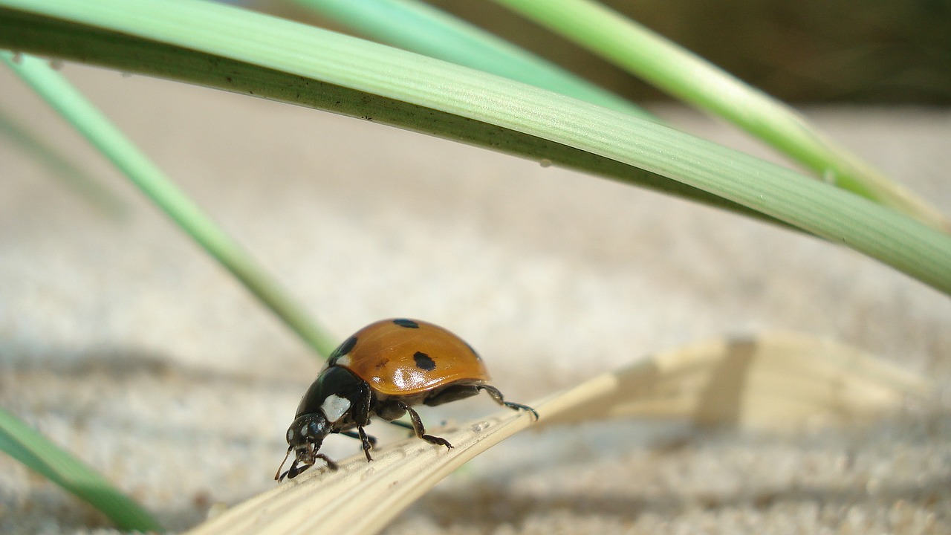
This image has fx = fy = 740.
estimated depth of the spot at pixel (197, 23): 1.5 centimetres
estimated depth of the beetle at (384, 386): 2.5 centimetres
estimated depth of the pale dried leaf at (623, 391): 2.7 centimetres
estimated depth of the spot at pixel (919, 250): 1.7 centimetres
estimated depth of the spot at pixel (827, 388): 3.3 centimetres
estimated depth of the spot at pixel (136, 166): 2.8 centimetres
